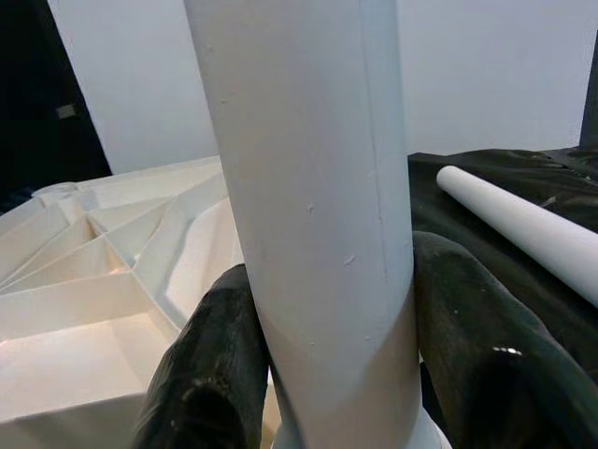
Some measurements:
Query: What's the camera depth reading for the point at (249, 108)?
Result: Approx. 6.0 cm.
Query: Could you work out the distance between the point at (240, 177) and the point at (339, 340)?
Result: Approx. 3.4 cm.
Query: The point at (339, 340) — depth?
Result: Approx. 6.8 cm.
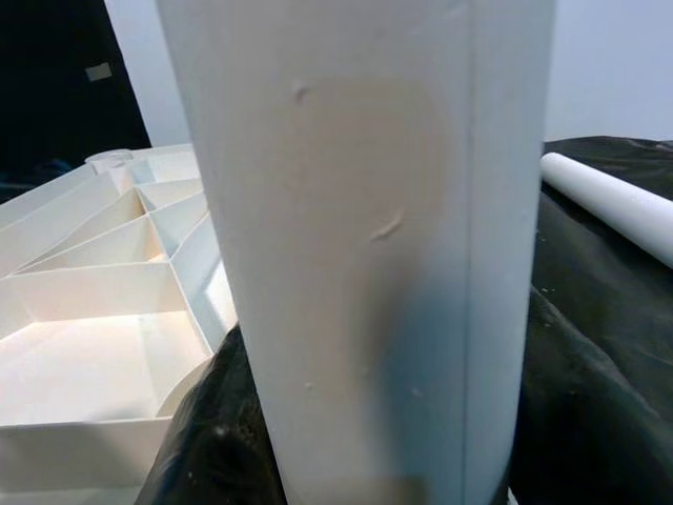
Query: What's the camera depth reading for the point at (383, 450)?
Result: Approx. 5.5 cm.
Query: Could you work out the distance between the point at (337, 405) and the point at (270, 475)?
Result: Approx. 1.6 cm.
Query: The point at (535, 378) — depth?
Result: Approx. 5.9 cm.
